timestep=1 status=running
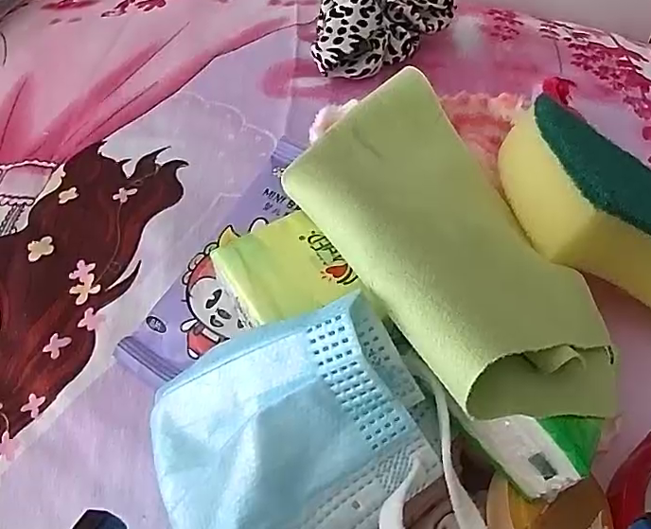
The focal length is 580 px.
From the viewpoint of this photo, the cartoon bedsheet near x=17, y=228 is 23.8 cm away.
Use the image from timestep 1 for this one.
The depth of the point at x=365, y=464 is 13.1 cm.
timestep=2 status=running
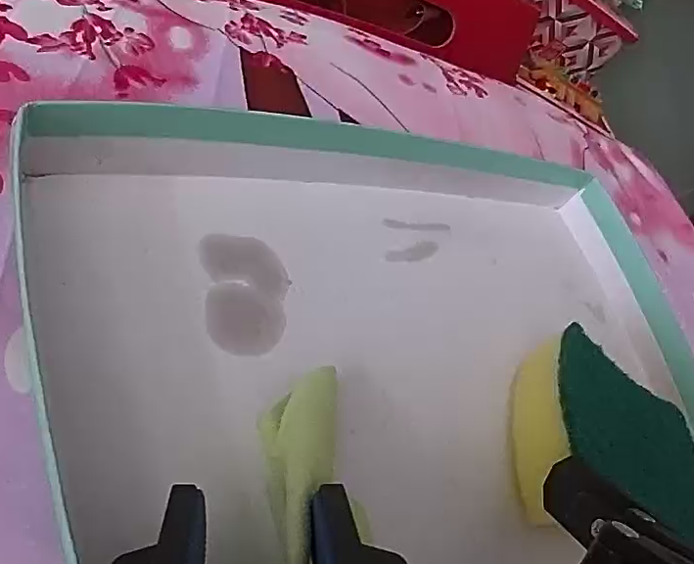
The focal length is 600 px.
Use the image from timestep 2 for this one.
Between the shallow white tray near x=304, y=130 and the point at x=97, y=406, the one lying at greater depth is the shallow white tray near x=304, y=130.
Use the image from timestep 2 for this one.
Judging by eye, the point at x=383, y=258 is 23.4 cm from the camera.
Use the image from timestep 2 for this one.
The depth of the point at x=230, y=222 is 20.4 cm.
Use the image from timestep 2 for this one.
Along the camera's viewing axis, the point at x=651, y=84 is 103.5 cm out.
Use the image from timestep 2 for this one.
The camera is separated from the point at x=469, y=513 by 19.0 cm.
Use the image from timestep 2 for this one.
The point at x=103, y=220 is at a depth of 17.8 cm.
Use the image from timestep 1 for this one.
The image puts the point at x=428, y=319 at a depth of 12.4 cm.
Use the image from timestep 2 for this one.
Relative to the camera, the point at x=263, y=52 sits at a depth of 27.6 cm.
